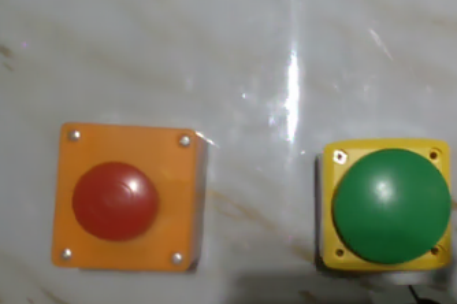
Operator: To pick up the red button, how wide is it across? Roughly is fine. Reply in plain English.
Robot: The width of the red button is 41 mm.
